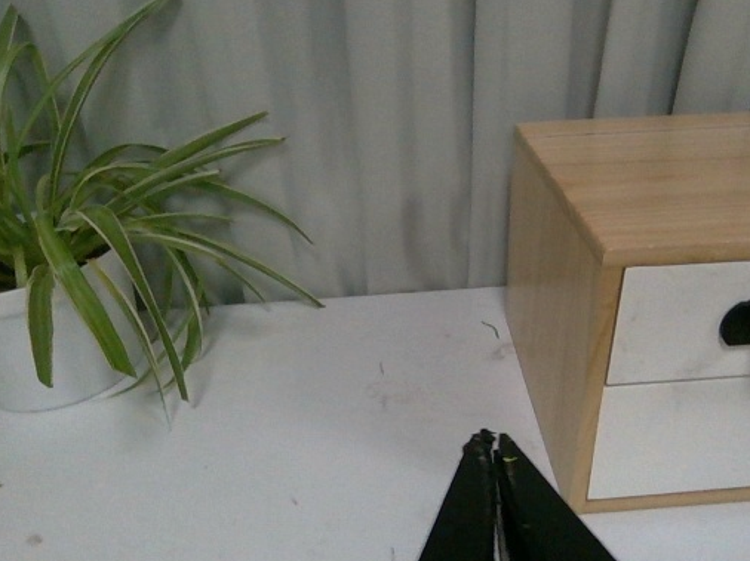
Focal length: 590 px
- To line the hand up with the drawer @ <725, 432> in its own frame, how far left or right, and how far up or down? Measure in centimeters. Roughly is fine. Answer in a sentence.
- Aligning the claw with the drawer @ <725, 432> in the gripper's own frame takes 19 cm to the right and 19 cm down.
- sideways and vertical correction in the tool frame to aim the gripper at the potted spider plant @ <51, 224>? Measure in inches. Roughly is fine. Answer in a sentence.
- Aligning the claw with the potted spider plant @ <51, 224> in gripper coordinates takes 11 in to the left and 4 in down.
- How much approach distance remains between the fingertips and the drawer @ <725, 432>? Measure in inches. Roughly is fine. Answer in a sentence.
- The forward offset of the drawer @ <725, 432> from the gripper's fingertips along the gripper's pointing direction is 8 in.
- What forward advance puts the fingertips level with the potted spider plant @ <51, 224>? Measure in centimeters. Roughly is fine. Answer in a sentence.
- Along the gripper's pointing direction, the potted spider plant @ <51, 224> lies ahead of the fingertips by 33 cm.
